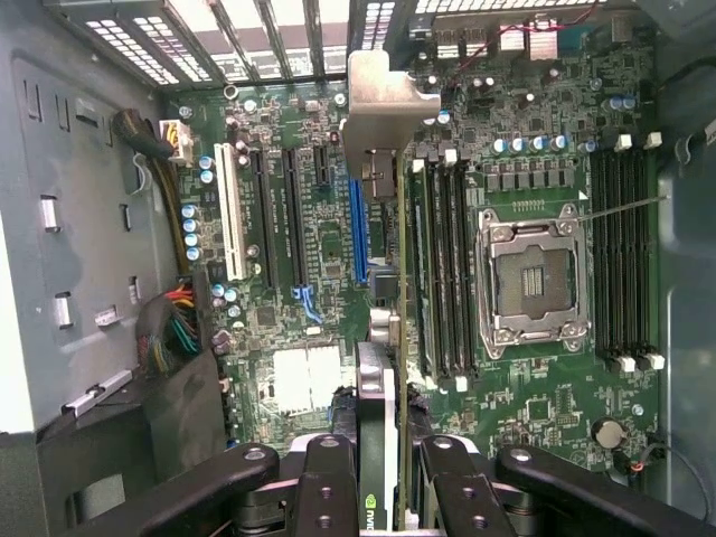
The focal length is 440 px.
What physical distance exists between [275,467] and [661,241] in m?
0.314

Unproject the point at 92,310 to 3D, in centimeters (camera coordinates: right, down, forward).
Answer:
(-11.7, 1.6, 19.3)

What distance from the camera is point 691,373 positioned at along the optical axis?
0.286 m

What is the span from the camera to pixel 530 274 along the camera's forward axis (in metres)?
0.299

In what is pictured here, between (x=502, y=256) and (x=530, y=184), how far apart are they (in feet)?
0.170

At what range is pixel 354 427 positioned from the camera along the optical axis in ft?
0.417

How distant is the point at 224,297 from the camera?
0.953 feet

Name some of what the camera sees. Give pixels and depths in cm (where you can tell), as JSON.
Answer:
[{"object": "gpu", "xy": [384, 103]}, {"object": "green motherboard", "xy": [301, 234], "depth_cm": 28.7}]

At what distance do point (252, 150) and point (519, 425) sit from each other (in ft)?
0.864

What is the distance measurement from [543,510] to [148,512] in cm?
8.0

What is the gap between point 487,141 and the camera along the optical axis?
29.2 centimetres

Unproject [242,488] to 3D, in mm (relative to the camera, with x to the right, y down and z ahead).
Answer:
(-24, 44, 90)

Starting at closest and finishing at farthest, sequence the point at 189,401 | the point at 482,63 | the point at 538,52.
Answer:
1. the point at 189,401
2. the point at 538,52
3. the point at 482,63

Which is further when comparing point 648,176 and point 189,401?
point 648,176

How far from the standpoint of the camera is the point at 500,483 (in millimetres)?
97

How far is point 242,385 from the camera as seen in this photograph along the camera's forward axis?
30.0cm

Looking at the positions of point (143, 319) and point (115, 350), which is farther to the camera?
point (143, 319)

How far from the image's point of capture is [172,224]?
0.928 ft
